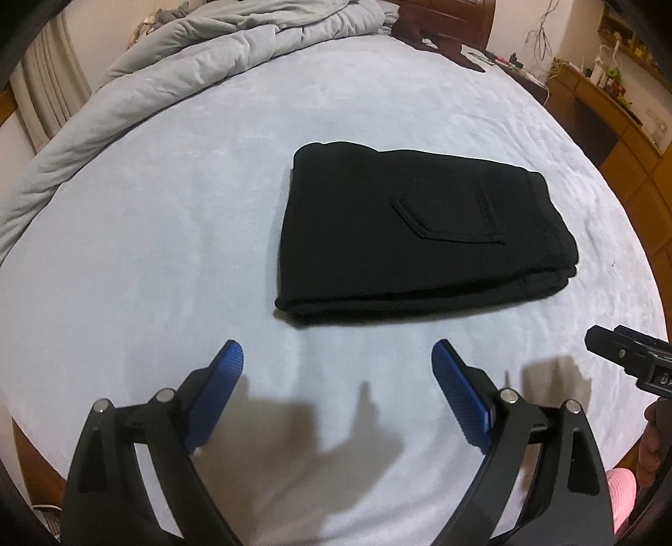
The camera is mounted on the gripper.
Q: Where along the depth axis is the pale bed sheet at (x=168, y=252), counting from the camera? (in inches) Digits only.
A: 9.1
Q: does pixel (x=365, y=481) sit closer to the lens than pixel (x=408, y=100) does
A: yes
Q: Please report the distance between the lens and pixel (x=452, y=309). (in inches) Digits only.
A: 8.1
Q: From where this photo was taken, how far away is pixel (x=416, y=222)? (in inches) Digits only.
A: 8.3
